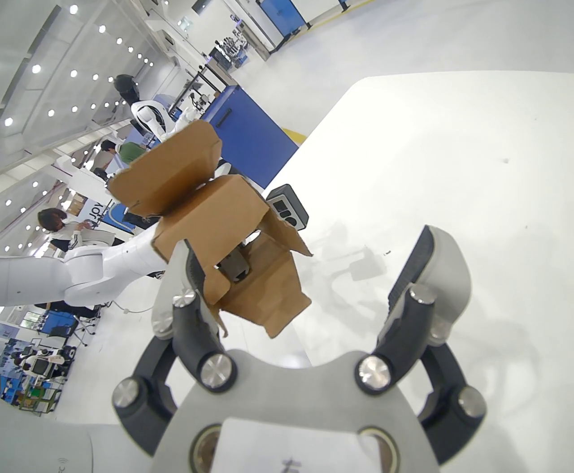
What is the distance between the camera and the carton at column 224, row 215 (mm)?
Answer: 160 mm
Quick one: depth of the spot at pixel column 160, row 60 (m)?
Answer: 5.057 m
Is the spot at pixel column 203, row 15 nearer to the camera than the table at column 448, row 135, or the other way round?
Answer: the table at column 448, row 135
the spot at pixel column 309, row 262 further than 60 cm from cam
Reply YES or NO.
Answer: NO
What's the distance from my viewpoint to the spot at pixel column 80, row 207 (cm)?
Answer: 451.8 cm
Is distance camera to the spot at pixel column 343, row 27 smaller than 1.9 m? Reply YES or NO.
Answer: NO
